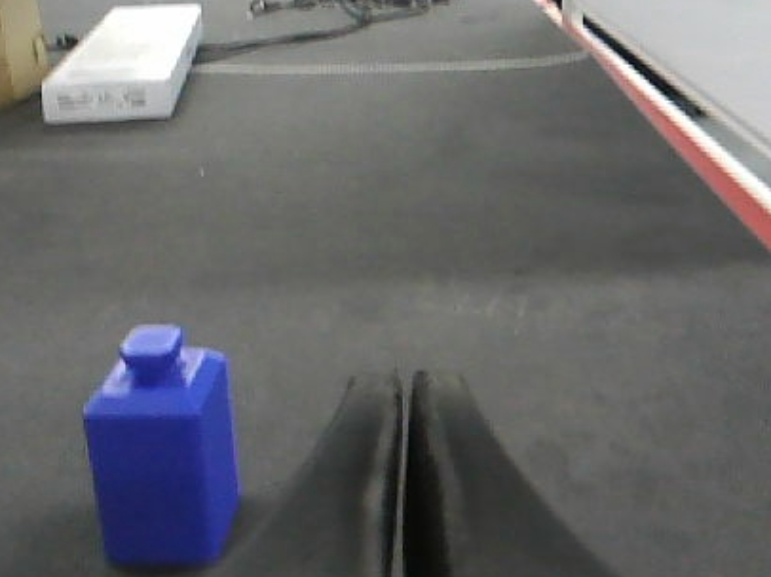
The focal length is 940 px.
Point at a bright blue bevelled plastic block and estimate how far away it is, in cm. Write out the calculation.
Location: (156, 422)
Edge pixels: (148, 328), (173, 564)
Span in pixels = sqrt((173 - 148)**2 + (564 - 328)**2) = 237 px
True span ~ 9.4 cm
Depth = focal length * true span / span in pixels = 940 * 9.4 / 237 = 37.3 cm
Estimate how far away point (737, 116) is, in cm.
87.9
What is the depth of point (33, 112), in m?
1.094
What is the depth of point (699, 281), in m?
0.615
